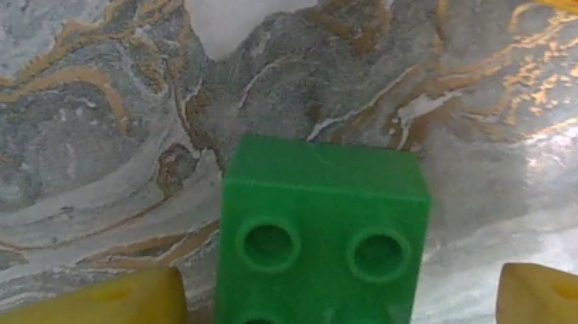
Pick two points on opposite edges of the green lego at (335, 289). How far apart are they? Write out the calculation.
Actual span: about 3.0 cm
Opposite edges: (217, 280), (414, 295)
Span in the image = sqrt((414 - 217)^2 + (295 - 280)^2) = 198 px
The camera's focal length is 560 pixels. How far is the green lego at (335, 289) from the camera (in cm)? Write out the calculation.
Distance from the camera = focal length * actual span / span in the image = 560 * 3.0 / 198 = 8.5 cm
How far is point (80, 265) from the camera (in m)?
0.106
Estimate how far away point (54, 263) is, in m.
0.106
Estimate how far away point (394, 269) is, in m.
0.082
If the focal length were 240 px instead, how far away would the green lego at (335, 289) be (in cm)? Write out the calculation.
Distance from the camera = focal length * actual span / span in the image = 240 * 3.0 / 198 = 3.6 cm
